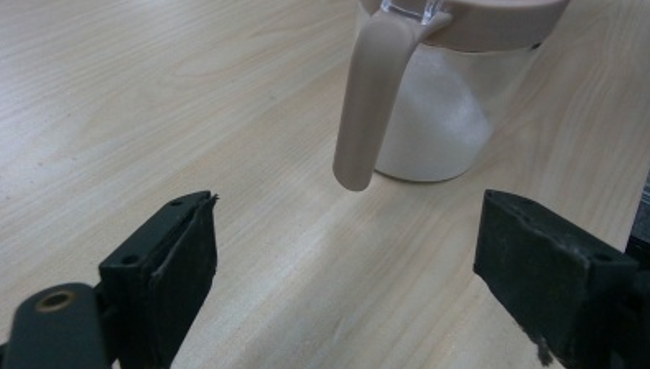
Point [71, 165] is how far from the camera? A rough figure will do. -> 7 inches
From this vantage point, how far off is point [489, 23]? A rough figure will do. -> 5 inches
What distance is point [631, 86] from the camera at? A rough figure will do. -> 10 inches
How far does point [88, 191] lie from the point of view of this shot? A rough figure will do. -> 7 inches
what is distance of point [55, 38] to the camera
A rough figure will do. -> 10 inches
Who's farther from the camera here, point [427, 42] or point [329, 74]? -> Point [329, 74]
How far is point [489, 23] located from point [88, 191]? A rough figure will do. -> 7 inches
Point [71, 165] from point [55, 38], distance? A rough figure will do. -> 5 inches
